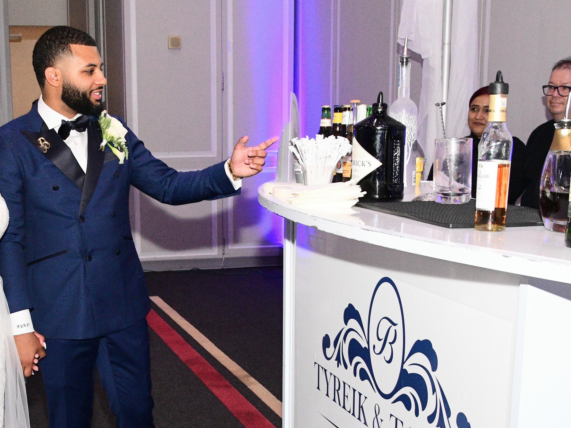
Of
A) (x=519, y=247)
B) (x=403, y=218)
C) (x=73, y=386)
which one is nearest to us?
(x=519, y=247)

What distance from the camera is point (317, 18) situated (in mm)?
6798

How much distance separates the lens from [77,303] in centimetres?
240

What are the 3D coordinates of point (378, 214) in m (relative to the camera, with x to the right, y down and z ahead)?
(0.22, 0.00, 1.81)

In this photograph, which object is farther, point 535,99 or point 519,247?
point 535,99

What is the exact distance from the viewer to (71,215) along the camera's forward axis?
2.41 meters

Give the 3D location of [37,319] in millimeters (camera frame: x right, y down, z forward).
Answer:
(-828, 353, 2410)

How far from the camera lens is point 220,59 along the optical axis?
7.08 metres

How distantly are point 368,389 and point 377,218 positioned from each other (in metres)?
0.45

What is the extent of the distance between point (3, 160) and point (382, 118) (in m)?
1.23

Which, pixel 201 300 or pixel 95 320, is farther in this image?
pixel 201 300

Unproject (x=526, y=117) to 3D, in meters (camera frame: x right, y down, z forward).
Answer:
(1.37, -0.55, 4.28)

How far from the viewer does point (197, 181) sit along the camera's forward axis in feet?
8.69

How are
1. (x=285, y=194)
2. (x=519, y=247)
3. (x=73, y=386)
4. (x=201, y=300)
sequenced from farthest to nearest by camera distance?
(x=201, y=300) > (x=73, y=386) > (x=285, y=194) > (x=519, y=247)

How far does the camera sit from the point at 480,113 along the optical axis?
3926mm

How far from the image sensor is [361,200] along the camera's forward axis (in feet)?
6.65

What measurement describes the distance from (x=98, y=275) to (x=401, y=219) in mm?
1169

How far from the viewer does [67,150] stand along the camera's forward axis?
95.1 inches

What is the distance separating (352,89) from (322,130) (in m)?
4.10

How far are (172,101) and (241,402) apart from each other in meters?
3.71

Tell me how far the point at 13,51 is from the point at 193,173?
702cm

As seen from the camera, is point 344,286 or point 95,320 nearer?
point 344,286

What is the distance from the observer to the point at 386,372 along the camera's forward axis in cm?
178
